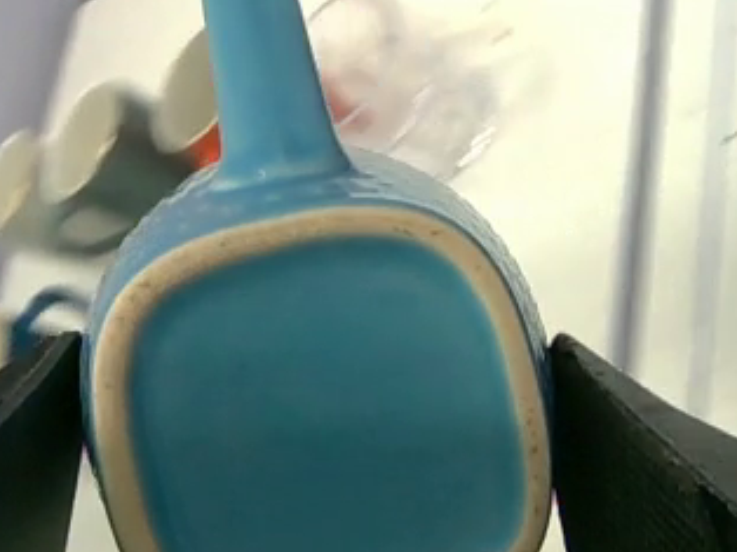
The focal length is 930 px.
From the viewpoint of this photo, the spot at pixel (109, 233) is 0.634 m away.
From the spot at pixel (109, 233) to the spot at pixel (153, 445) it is 0.552 m.
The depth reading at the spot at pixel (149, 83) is 0.783 m.
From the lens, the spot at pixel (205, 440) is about 0.108 m away.
